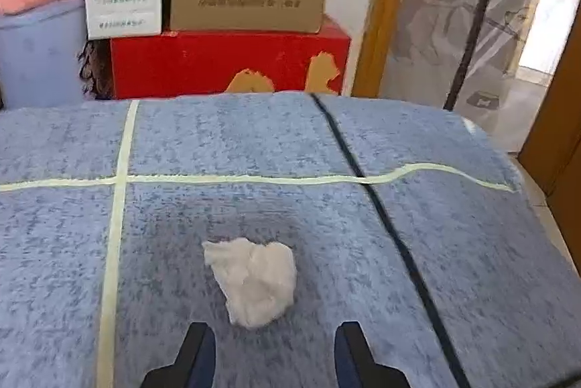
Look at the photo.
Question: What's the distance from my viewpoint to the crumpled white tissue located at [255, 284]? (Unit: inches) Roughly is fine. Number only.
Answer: 7

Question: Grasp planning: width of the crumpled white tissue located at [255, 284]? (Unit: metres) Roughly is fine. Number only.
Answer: 0.03

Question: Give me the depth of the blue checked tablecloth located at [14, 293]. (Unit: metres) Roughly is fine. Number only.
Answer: 0.17

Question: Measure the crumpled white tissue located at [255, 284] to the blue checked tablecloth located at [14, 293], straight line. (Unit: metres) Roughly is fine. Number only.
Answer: 0.12

